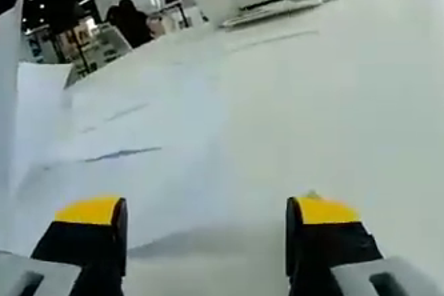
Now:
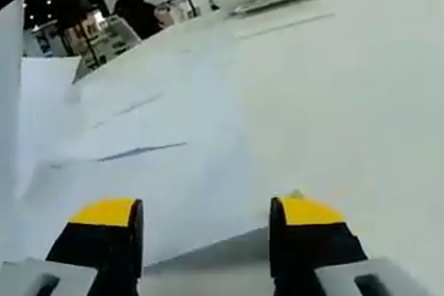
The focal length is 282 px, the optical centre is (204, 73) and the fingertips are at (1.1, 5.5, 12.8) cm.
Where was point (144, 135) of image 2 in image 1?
[131, 139]
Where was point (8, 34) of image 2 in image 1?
[6, 40]
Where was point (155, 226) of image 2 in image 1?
[136, 221]
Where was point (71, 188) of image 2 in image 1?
[60, 187]
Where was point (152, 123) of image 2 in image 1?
[140, 129]
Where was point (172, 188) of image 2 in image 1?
[156, 189]
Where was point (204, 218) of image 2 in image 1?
[183, 217]
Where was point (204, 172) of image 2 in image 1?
[188, 175]
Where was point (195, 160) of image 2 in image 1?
[179, 164]
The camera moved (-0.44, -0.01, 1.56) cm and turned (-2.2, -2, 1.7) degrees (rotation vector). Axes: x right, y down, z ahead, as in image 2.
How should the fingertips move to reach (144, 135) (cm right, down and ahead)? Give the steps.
Match in image 1: (131, 139)
Lens distortion: small
Corrected for the turn = (131, 139) rotated by (2.2, 2, -1.7) degrees = (144, 129)
Shift in y = 129 − 135 = -6 px, too small to triangulate
Depth ≈ 26.2 cm
Right of the camera ≈ -5.8 cm
Down from the camera ≈ 5.9 cm
Offset = (right, down, depth) − fingertips = (-5.8, 5.9, 26.2) − (1.1, 5.5, 12.8) = (-6.9, 0.4, 13.4) cm
Between the fingers? no
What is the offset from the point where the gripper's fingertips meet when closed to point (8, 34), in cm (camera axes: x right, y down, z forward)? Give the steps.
Match in image 1: (6, 40)
Lens distortion: too large to triangulate
Depth ≈ 21.7 cm
Right of the camera ≈ -18.5 cm
Down from the camera ≈ -3.8 cm
Offset = (right, down, depth) − fingertips = (-18.5, -3.8, 21.7) − (1.1, 5.5, 12.8) = (-19.6, -9.3, 8.9) cm
Between the fingers? no
